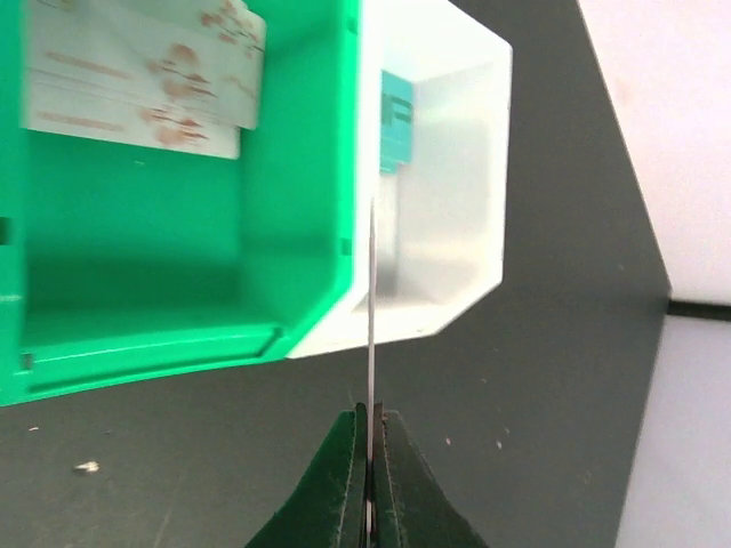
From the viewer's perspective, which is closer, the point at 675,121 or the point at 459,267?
the point at 459,267

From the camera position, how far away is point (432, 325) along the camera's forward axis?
11.59 inches

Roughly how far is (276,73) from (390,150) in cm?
10.0

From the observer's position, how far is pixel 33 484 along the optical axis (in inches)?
7.06

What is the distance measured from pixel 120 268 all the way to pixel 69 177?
41mm

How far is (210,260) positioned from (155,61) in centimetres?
9.0

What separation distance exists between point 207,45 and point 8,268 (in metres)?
0.132

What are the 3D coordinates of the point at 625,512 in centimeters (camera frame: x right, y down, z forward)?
(47.7, 43.3, 81.7)

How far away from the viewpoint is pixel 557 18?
481 millimetres

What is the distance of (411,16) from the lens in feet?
0.720

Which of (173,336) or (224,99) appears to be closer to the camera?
(173,336)

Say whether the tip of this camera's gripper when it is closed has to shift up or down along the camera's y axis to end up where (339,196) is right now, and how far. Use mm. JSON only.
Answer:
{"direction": "up", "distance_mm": 66}

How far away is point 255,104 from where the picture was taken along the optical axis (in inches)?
8.34

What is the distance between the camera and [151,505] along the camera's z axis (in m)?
0.212

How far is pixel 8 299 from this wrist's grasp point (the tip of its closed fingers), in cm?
9.3

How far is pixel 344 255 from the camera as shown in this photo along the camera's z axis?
0.603 feet

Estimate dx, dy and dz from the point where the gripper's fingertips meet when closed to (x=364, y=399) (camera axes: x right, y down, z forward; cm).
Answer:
(-0.2, 5.0, 21.0)

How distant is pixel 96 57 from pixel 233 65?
0.182 feet

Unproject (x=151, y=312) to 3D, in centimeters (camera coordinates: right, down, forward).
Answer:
(-9.4, 1.5, 19.4)

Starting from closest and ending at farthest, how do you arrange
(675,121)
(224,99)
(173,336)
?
(173,336), (224,99), (675,121)

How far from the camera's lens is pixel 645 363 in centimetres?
78.9

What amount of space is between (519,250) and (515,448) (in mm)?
206

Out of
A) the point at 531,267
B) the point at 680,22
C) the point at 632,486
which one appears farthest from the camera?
the point at 632,486

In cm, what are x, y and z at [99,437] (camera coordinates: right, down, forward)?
(-11.7, 7.0, 19.5)

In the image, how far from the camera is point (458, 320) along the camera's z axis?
1.238ft

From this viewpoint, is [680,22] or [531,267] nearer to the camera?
[531,267]

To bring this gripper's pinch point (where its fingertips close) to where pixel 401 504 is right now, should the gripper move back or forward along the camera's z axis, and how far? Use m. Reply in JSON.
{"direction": "back", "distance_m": 0.039}
